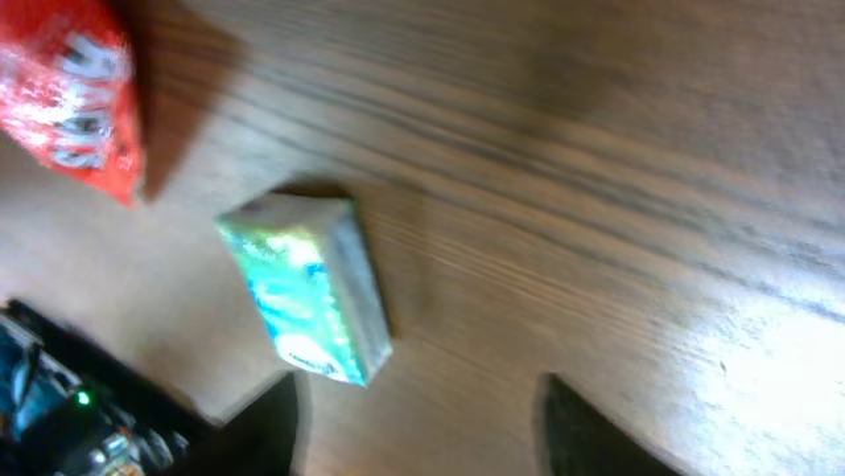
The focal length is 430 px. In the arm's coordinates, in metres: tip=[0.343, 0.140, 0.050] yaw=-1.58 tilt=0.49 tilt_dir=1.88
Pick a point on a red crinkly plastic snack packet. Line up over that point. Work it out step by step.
Red crinkly plastic snack packet: at (69, 99)
Spot straight below the gripper: (502, 254)
Offset right in the picture ≈ -0.174 m
Offset up in the picture ≈ 0.033 m
Picture right, in the arm's axes = (cos(yaw), sin(yaw)) = (cos(-1.58), sin(-1.58)) = (-0.009, -1.000)
Picture up, in the arm's axes = (-sin(yaw), cos(yaw)) = (1.000, -0.009)
Move = offset right × picture right + offset up × picture up = -0.174 × (-0.009, -1.000) + 0.033 × (1.000, -0.009) = (0.035, 0.174) m
New position = tip + move = (0.343, 0.140) + (0.035, 0.174) = (0.378, 0.314) m
Length of the move = √(0.035² + 0.174²) = 0.177 m
Already lined up (within 0.02 m)? 0.177 ≥ 0.02, so no
